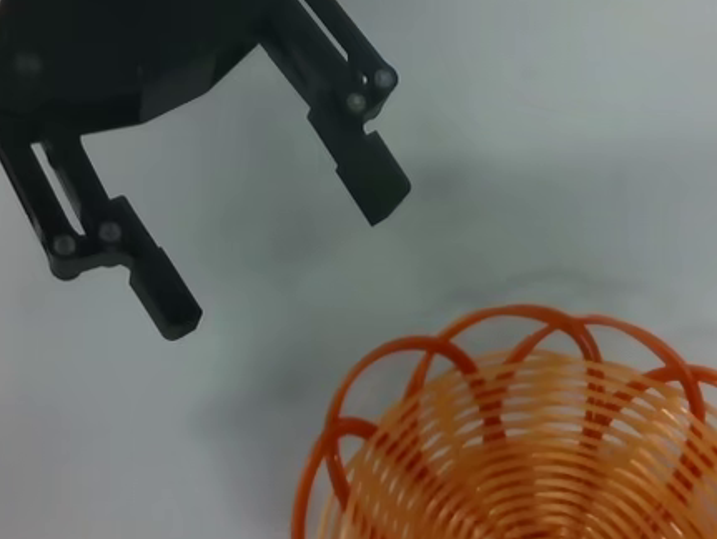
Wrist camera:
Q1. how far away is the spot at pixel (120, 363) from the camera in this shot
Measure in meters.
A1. 0.301 m

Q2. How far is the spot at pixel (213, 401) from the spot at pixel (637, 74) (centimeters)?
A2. 17.6 cm

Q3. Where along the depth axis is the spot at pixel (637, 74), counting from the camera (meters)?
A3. 0.337 m

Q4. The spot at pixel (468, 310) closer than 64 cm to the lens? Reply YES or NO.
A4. YES

